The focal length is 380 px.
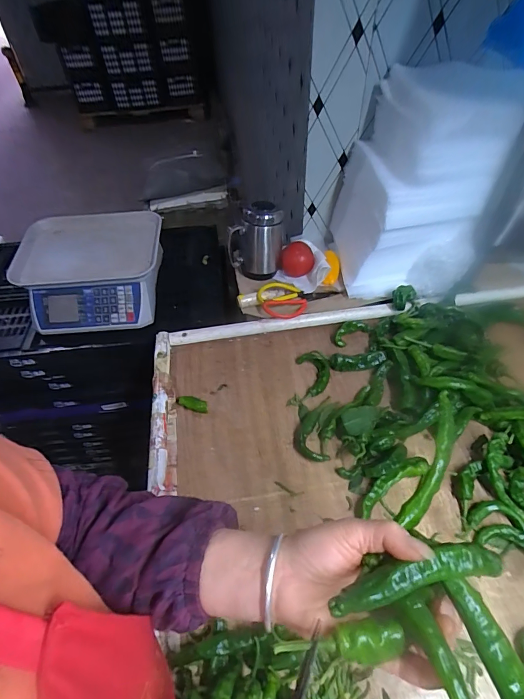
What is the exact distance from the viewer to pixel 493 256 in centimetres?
81.1

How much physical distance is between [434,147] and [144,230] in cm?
58.6

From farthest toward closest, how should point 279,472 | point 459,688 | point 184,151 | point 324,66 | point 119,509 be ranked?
point 184,151, point 324,66, point 279,472, point 119,509, point 459,688

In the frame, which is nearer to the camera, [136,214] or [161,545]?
[161,545]

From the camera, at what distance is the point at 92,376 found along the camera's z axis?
82.5 centimetres

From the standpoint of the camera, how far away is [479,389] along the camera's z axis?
57.0 centimetres

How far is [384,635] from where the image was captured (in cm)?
23.9

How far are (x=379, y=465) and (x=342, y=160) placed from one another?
2.012ft

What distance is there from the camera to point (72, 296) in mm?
760

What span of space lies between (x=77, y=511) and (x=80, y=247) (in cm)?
70.3

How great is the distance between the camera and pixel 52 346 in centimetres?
75.2

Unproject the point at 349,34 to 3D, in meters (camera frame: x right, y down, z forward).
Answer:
(0.143, -0.516, 0.622)

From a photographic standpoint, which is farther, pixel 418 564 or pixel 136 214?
pixel 136 214

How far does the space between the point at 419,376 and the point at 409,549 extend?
407 millimetres

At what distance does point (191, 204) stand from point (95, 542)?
4.539ft

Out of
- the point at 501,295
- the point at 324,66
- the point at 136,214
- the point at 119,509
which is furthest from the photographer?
the point at 136,214

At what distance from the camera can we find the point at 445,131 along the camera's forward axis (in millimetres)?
548

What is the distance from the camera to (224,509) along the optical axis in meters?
0.330

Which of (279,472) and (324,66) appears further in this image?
(324,66)

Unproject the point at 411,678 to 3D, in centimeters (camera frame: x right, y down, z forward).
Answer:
(9.1, 20.1, 23.2)

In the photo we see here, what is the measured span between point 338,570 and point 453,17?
0.840 meters

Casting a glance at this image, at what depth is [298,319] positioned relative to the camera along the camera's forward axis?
732mm

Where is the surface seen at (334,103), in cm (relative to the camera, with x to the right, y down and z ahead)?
(13.4, -45.4, 70.0)
